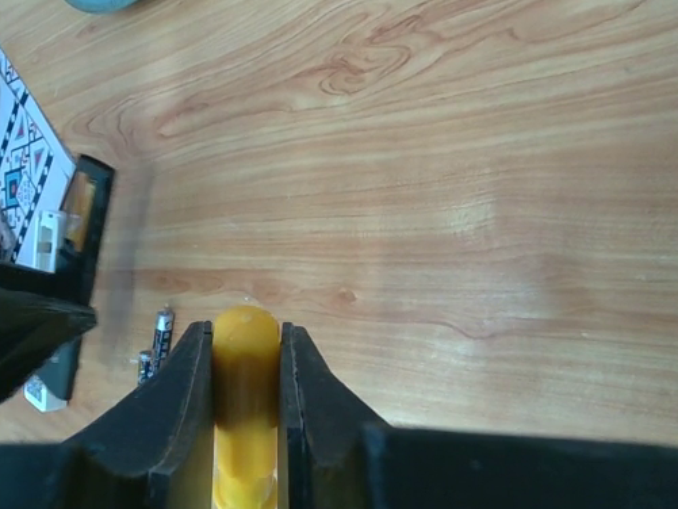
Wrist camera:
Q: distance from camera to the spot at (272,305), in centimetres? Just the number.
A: 29.2
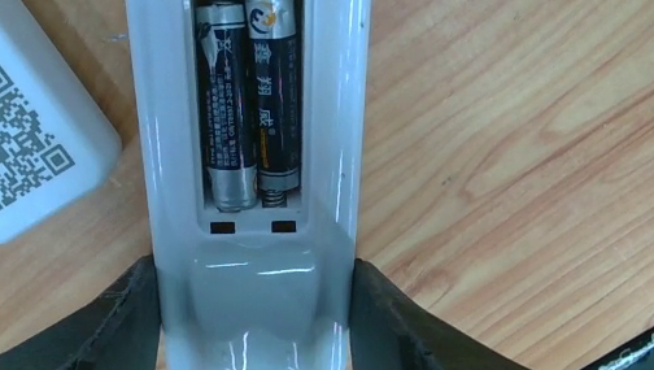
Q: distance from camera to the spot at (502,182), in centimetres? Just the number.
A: 15.1
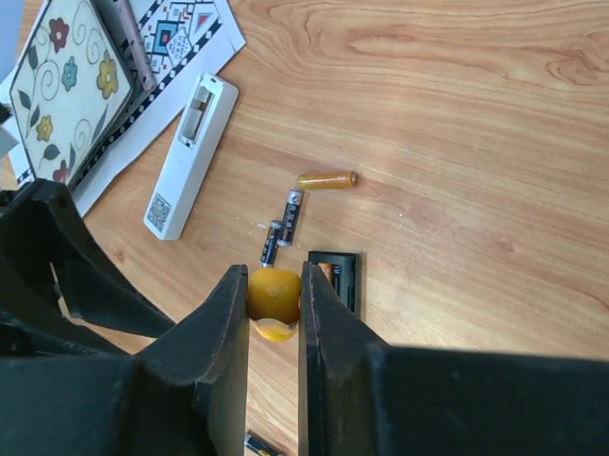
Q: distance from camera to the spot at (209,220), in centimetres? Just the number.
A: 39.5
